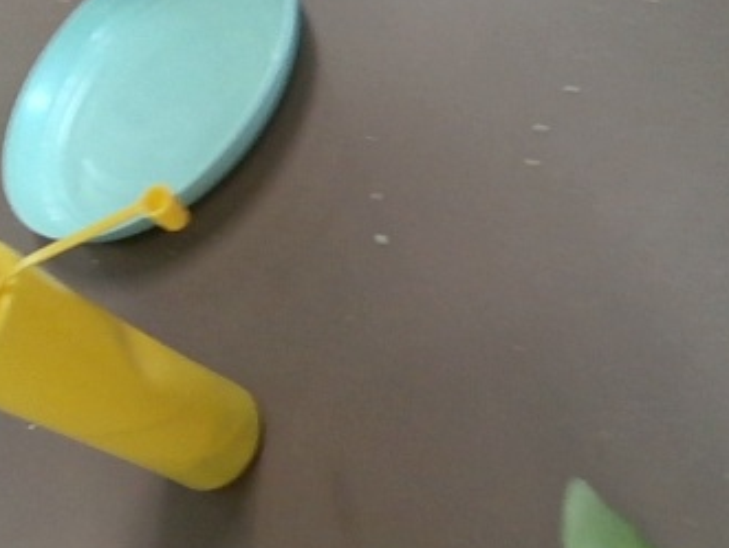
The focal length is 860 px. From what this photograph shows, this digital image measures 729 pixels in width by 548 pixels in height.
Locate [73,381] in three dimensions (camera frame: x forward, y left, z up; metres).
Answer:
(0.265, 0.093, -0.035)

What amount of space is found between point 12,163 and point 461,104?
26.7 centimetres

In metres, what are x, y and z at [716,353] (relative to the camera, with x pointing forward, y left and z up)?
(0.277, -0.111, -0.025)

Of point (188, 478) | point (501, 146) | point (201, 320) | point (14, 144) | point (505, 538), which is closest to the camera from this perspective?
point (505, 538)

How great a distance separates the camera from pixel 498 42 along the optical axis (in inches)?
14.97

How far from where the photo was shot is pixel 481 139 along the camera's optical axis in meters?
0.360

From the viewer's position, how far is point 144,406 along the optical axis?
11.38 inches

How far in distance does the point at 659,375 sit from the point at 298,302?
0.152 m

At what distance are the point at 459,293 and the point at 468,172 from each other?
5.5 cm

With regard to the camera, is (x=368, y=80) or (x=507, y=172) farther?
(x=368, y=80)

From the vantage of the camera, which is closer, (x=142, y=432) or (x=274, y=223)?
(x=142, y=432)

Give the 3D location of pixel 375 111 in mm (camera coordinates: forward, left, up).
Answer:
(397, -4, 74)

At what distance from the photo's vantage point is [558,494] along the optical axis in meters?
0.279

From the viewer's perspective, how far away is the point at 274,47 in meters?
0.439

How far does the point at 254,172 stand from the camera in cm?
41.8

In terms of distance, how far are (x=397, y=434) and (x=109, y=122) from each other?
27.9 centimetres

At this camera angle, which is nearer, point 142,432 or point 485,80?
point 142,432

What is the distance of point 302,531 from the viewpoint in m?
0.315

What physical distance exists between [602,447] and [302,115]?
221 millimetres

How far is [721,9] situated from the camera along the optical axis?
0.335m

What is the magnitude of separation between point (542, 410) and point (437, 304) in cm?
6.2

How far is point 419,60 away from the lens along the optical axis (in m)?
0.398

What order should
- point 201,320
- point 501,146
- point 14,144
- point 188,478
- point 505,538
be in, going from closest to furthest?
point 505,538, point 188,478, point 501,146, point 201,320, point 14,144
